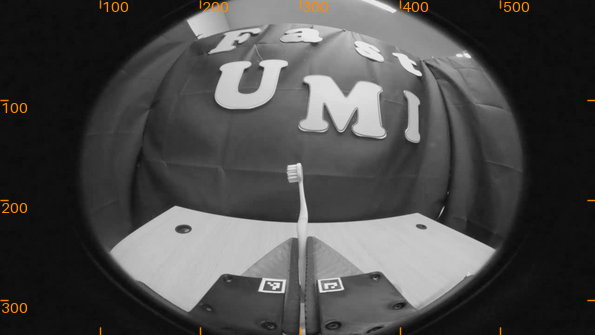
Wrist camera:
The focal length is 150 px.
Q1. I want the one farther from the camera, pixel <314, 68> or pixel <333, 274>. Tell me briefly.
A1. Pixel <314, 68> lies farther out.

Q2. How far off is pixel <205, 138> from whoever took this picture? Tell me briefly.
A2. Depth: 53 centimeters.

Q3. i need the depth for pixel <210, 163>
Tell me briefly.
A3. Close to 55 centimeters.

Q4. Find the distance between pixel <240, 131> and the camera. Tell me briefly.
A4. Maybe 55 centimeters.

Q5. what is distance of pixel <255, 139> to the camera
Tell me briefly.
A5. 56 centimeters, roughly.

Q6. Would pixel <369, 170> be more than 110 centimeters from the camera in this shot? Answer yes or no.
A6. No

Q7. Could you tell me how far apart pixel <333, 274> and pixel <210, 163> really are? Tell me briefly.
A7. Looks like 63 centimeters.

